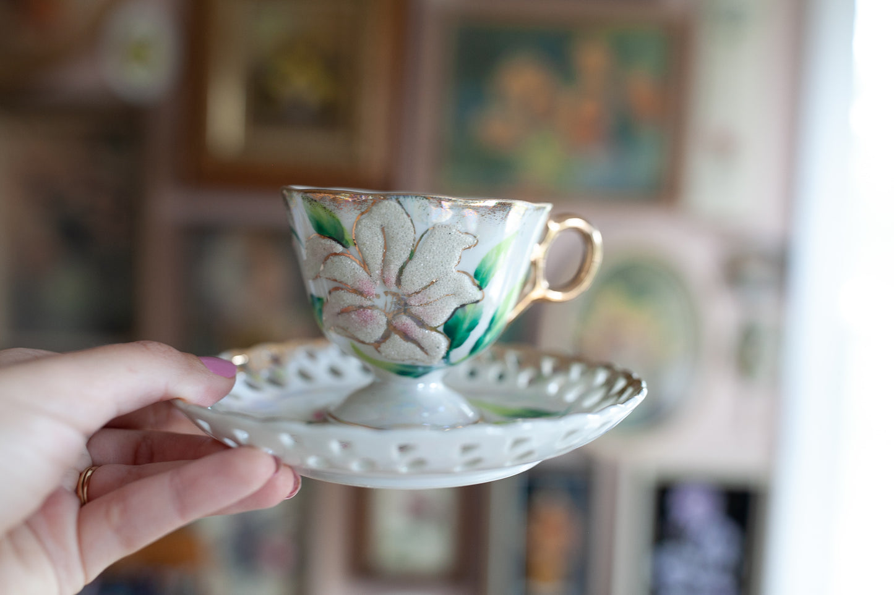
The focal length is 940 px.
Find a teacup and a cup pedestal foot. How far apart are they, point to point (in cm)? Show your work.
Teacup: pixel (422, 288), depth: about 28.5 cm
Cup pedestal foot: pixel (405, 404), depth: about 30.3 cm
Difference across the image: about 3.8 cm
Depth difference = 30.3 - 28.5 = 1.8 cm
Total distance = sqrt(difference across the image^2 + depth difference^2) = sqrt(3.8^2 + 1.8^2) = 4.2 cm
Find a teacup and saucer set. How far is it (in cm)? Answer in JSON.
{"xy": [419, 346], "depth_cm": 29.5}
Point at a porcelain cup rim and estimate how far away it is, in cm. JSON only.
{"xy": [418, 194], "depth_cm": 27.8}
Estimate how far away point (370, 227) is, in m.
0.281
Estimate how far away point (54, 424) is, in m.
0.261
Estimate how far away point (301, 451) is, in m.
0.242
